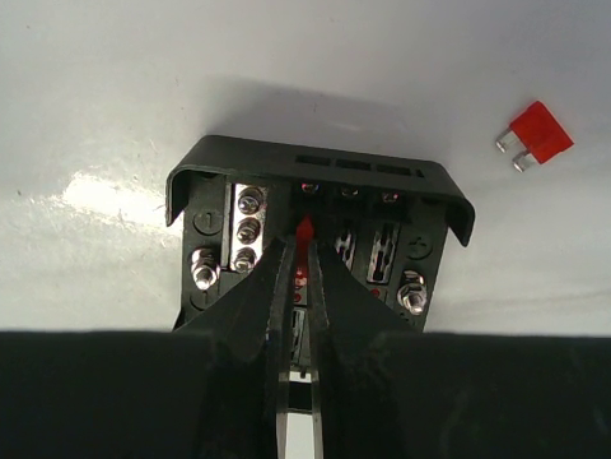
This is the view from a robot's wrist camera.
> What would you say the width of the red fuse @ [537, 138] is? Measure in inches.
Best guess: 0.6 inches.
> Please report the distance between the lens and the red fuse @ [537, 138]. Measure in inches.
The red fuse @ [537, 138] sits about 6.5 inches away.
